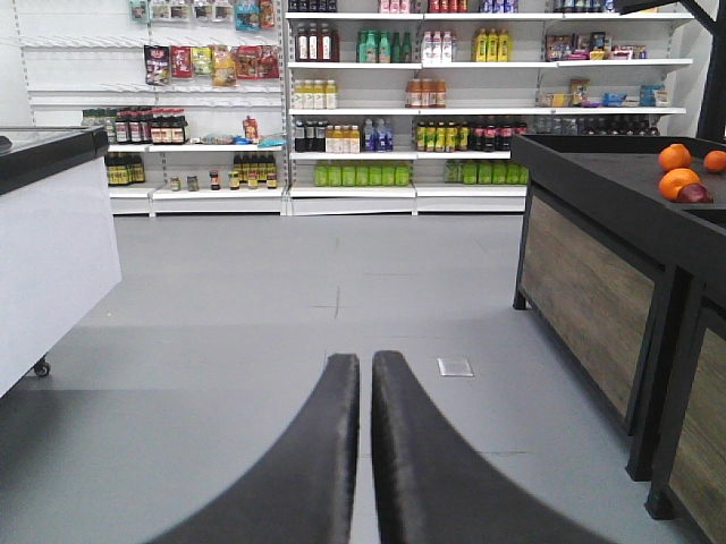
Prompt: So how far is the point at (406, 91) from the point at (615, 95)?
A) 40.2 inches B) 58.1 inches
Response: B

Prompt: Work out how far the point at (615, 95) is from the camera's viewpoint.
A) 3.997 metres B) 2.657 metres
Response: A

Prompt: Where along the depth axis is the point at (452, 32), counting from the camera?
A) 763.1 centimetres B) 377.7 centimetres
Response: B

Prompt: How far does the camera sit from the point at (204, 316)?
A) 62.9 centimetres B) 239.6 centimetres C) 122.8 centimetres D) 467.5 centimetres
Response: B

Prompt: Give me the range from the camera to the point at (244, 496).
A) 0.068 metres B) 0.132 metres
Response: A

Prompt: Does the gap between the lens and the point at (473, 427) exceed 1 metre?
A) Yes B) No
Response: A

